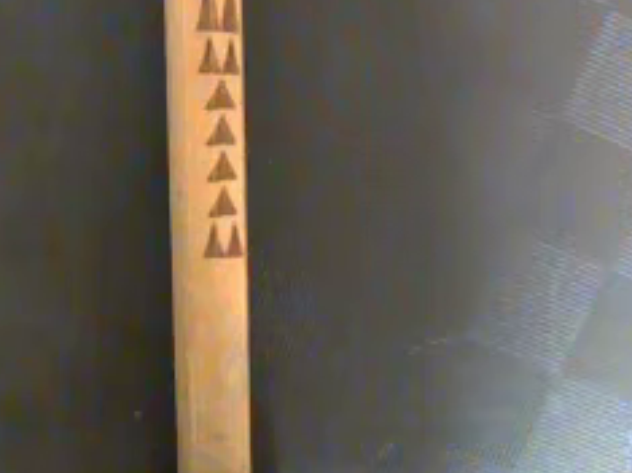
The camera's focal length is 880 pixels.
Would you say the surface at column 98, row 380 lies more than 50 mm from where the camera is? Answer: yes
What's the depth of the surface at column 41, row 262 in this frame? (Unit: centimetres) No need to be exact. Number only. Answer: 9
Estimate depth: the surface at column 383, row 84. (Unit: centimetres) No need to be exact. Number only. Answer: 9
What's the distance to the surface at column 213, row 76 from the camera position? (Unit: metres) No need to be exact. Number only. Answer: 0.08
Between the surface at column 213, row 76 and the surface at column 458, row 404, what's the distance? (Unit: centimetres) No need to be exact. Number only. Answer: 4
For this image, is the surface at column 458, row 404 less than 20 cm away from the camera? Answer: yes
